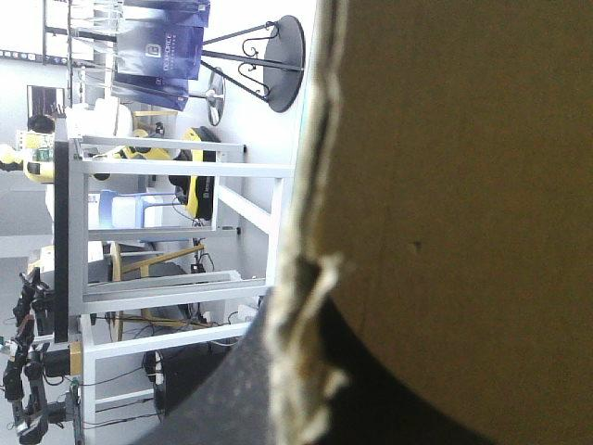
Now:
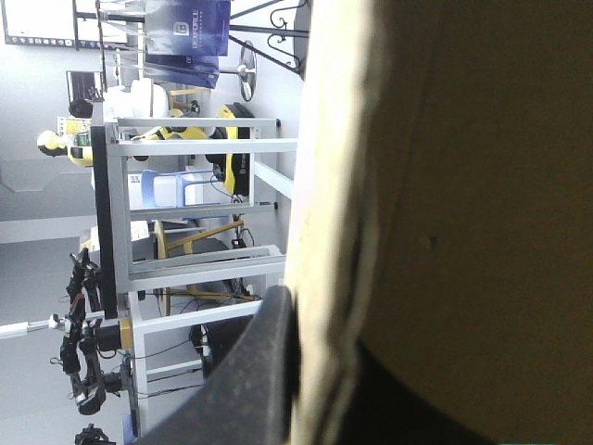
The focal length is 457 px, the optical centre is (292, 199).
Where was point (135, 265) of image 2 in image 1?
[90, 287]
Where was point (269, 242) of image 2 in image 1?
[229, 267]
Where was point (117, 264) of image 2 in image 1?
[71, 285]
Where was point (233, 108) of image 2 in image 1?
[200, 132]
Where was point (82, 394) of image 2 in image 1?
[23, 423]
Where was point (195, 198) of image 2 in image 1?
[154, 221]
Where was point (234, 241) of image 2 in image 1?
[193, 266]
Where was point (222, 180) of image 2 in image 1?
[185, 203]
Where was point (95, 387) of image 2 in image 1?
[38, 416]
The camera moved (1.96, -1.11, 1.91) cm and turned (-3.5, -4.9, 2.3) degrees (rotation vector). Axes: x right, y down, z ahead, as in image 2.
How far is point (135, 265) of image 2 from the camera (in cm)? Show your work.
Same point in image 1: (90, 287)
Lens distortion: small
Corrected for the turn = (90, 287) rotated by (3.5, 4.9, -2.3) degrees = (140, 263)
Shift in x = 140 - 135 = 5 px, too small to triangulate
Depth: about 222.9 cm
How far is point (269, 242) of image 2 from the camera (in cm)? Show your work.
Same point in image 1: (229, 267)
Lens distortion: small
Corrected for the turn = (229, 267) rotated by (3.5, 4.9, -2.3) degrees = (271, 240)
Shift in x = 271 - 269 = 2 px, too small to triangulate
Depth: about 315.9 cm
